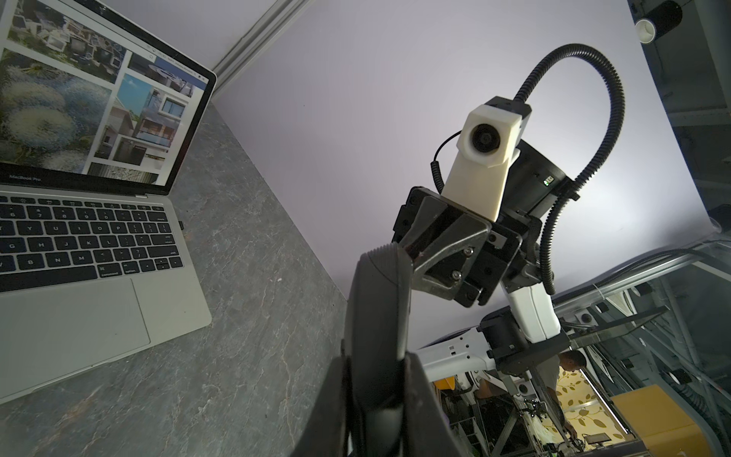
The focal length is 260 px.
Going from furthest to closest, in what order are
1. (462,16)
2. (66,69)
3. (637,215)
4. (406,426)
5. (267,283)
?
(637,215) → (462,16) → (267,283) → (66,69) → (406,426)

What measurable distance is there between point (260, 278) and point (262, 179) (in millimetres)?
298

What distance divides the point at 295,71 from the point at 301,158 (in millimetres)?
213

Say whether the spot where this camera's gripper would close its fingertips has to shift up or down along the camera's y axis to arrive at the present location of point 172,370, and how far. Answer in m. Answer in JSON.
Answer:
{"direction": "down", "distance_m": 0.127}

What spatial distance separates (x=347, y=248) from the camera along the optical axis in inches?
30.89

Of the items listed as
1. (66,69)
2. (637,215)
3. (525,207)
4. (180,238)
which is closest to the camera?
(525,207)

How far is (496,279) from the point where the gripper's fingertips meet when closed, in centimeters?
13.5

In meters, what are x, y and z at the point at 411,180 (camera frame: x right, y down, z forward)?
(0.120, -0.117, 0.721)

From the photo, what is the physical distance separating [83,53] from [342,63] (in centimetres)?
51.1

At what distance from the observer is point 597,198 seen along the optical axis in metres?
0.68

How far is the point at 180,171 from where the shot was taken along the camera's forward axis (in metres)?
0.49

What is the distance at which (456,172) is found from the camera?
0.19 meters

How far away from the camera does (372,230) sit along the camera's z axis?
0.77 m

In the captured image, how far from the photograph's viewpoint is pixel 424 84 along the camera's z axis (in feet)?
2.16

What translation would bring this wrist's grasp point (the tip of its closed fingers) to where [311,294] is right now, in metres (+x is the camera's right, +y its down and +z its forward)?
(-0.148, 0.116, 0.565)

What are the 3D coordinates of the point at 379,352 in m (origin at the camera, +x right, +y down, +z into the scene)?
(0.003, 0.034, 0.074)

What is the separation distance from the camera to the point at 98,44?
0.916 ft

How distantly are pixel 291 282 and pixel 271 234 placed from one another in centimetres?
12.2

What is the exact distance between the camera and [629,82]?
0.60m

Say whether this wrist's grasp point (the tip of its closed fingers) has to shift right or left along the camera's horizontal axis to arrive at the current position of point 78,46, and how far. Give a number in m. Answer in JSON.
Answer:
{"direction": "left", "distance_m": 0.305}

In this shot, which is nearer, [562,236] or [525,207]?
[525,207]

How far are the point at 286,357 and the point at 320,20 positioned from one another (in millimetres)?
744

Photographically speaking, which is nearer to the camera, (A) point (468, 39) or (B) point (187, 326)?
(B) point (187, 326)

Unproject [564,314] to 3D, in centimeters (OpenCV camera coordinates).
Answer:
(56.5, 24.1, 74.1)

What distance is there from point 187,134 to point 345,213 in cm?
42.8

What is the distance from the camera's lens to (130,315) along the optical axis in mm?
317
